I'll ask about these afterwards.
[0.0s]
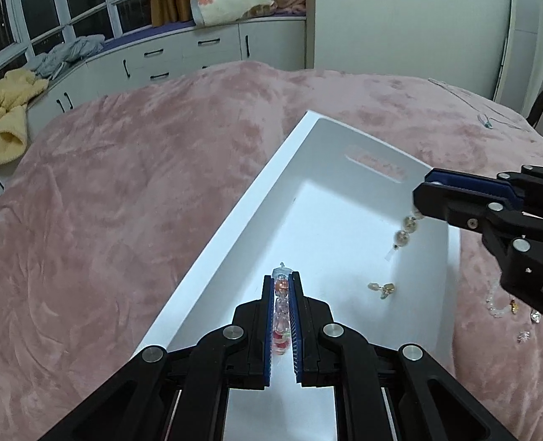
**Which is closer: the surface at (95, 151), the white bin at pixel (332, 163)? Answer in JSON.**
{"value": "white bin at pixel (332, 163)"}

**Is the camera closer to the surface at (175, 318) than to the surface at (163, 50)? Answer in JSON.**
{"value": true}

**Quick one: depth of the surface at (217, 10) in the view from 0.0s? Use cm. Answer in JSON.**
{"value_cm": 99.8}

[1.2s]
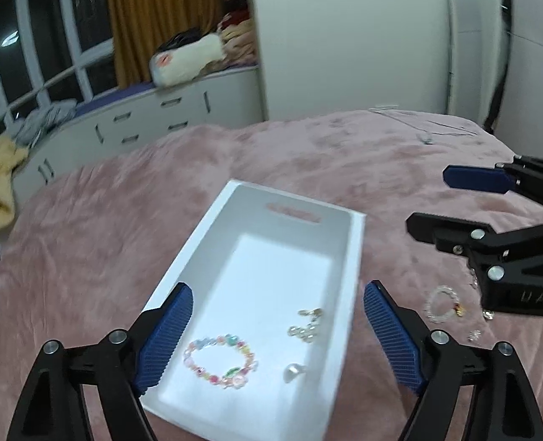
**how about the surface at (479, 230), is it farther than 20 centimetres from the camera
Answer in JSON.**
{"value": false}

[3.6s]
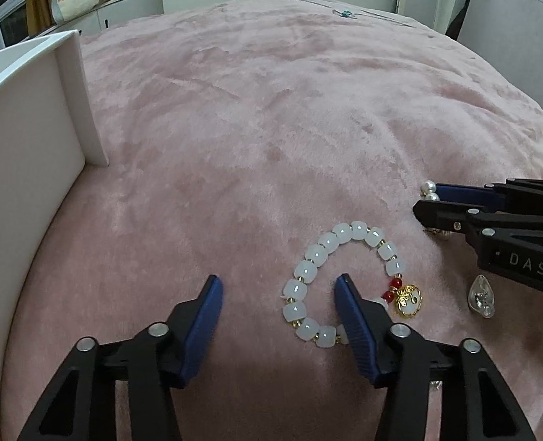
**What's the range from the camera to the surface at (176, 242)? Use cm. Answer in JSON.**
{"value_cm": 12.2}

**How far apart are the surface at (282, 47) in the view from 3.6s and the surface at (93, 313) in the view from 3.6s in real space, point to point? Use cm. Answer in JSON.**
{"value_cm": 31.6}

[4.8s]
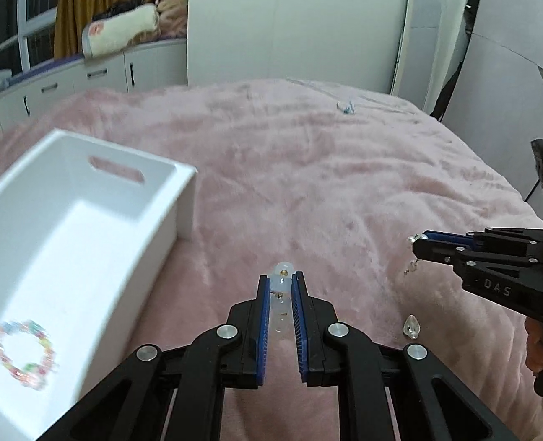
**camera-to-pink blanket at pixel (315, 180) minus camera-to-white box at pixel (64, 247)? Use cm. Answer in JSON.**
{"value_cm": 15.6}

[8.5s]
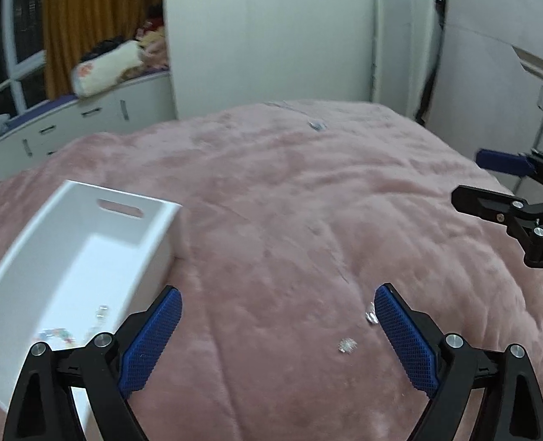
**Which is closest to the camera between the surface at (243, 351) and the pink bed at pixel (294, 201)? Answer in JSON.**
{"value": "surface at (243, 351)"}

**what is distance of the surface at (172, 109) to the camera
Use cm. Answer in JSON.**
{"value_cm": 139.0}

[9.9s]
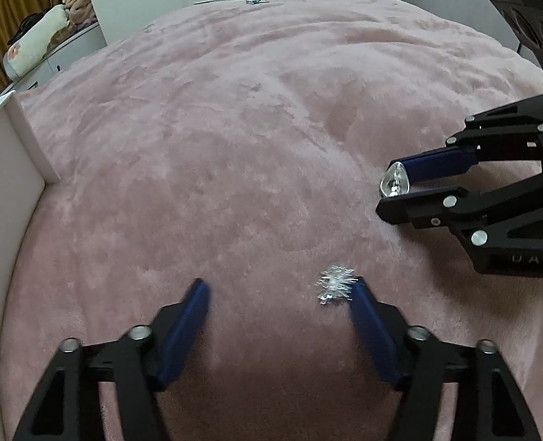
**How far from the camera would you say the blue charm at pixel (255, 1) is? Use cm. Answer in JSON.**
{"value_cm": 36.1}

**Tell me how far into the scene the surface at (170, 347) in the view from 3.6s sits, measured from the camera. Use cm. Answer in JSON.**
{"value_cm": 7.1}

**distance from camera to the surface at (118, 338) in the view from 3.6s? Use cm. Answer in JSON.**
{"value_cm": 9.4}

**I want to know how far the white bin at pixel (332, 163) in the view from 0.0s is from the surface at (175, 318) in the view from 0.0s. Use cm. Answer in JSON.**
{"value_cm": 24.3}

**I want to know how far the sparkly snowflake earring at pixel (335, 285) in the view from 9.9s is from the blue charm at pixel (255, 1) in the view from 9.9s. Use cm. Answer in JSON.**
{"value_cm": 51.8}

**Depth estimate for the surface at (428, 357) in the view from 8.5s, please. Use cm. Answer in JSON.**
{"value_cm": 6.2}

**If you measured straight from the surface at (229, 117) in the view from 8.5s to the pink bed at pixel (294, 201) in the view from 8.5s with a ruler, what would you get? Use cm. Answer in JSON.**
{"value_cm": 40.6}

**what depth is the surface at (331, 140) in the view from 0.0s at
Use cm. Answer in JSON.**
{"value_cm": 27.3}

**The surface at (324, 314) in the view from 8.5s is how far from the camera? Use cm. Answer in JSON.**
{"value_cm": 29.1}

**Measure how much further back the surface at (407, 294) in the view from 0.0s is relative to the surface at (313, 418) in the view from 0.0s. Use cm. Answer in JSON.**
{"value_cm": 4.4}

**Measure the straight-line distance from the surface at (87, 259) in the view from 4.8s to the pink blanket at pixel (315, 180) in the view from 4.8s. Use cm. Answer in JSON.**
{"value_cm": 32.1}

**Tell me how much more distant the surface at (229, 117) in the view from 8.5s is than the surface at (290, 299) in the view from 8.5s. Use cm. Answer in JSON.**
{"value_cm": 39.2}

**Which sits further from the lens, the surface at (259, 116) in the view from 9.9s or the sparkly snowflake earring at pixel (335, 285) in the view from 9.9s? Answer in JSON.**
{"value": "surface at (259, 116) in the view from 9.9s"}

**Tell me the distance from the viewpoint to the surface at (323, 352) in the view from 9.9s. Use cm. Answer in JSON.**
{"value_cm": 10.0}

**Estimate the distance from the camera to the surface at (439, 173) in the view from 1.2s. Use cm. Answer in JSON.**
{"value_cm": 50.3}

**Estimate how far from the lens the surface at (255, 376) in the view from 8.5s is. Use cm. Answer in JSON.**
{"value_cm": 23.5}

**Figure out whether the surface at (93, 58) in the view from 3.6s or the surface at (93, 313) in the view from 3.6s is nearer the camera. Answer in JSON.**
{"value": "surface at (93, 313) in the view from 3.6s"}

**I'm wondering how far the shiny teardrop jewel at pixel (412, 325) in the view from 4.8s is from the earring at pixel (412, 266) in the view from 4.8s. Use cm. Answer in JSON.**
{"value_cm": 7.9}

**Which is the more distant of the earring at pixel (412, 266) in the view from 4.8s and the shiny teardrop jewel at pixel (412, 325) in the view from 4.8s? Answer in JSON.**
{"value": "earring"}

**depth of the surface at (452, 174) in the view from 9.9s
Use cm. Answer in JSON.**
{"value_cm": 12.7}

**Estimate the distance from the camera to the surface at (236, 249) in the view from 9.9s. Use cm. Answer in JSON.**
{"value_cm": 12.7}

